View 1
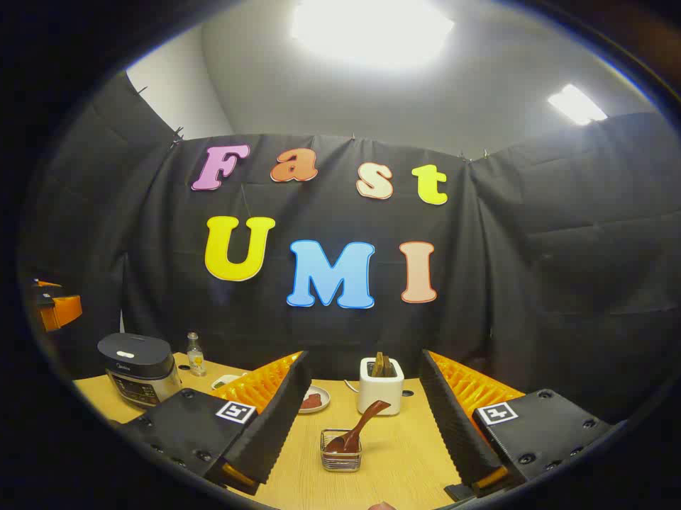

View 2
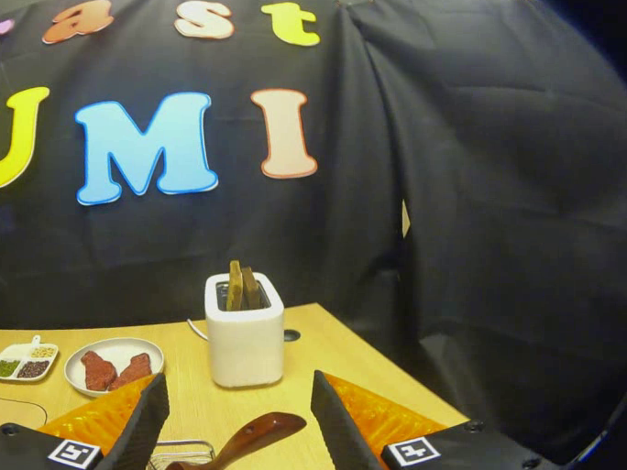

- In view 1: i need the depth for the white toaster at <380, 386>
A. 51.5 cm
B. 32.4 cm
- A.
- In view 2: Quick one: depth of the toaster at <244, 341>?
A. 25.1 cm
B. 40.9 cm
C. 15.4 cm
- B.
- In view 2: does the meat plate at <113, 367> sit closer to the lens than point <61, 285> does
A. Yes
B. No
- A.
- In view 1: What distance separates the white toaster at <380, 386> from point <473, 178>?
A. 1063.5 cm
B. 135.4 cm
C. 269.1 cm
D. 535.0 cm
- B.
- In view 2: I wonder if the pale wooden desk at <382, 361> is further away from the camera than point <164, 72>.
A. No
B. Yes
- A.
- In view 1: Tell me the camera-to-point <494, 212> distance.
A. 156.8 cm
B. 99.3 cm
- B.
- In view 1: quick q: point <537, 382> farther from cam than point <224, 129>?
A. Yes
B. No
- B.
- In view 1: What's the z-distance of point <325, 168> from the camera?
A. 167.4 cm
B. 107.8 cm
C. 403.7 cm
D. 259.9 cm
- B.
